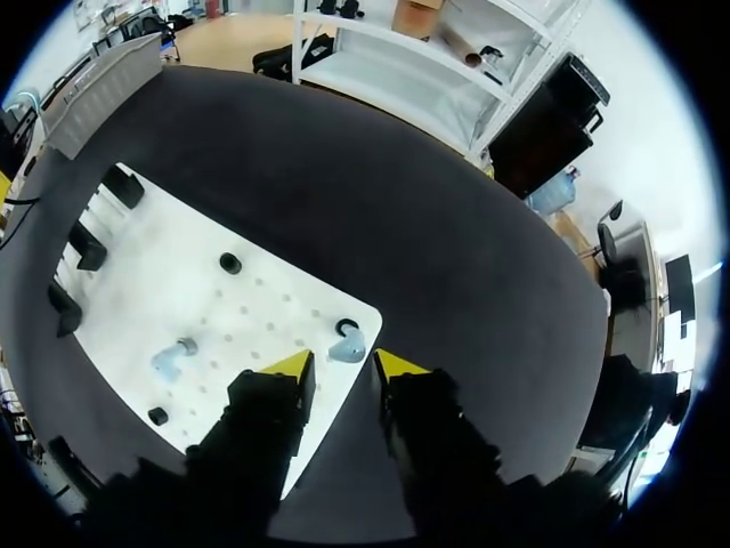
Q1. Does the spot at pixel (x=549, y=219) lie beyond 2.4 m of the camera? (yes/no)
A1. No.

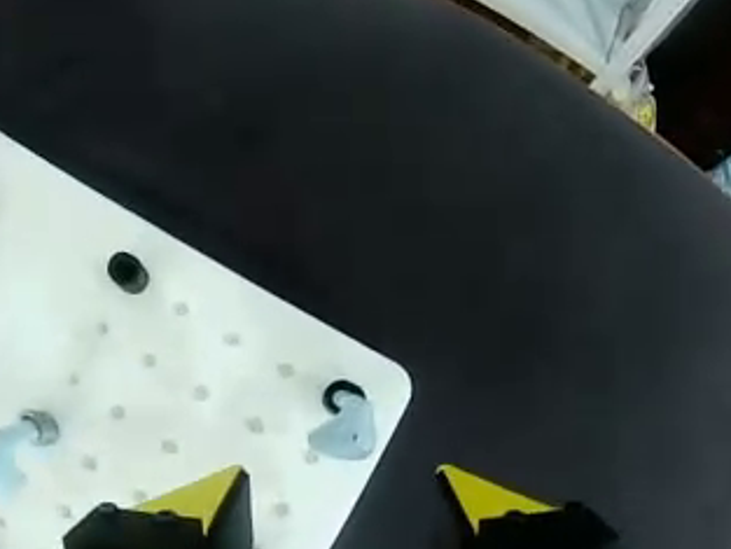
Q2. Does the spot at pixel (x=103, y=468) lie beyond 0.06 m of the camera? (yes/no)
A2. Yes.

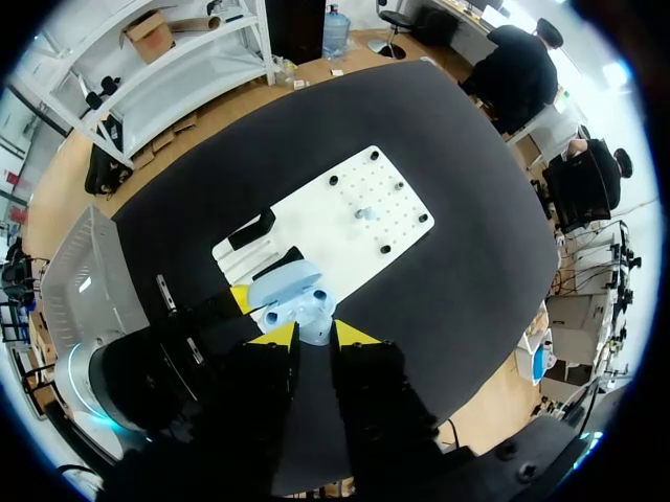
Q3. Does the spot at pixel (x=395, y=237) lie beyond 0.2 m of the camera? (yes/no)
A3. Yes.

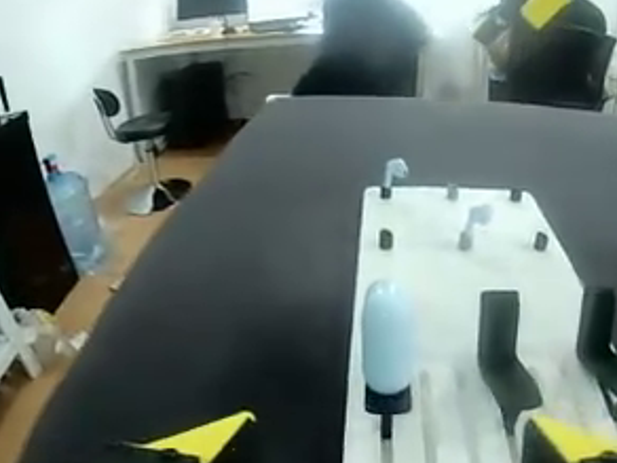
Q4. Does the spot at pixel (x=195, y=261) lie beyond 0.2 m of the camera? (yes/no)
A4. Yes.

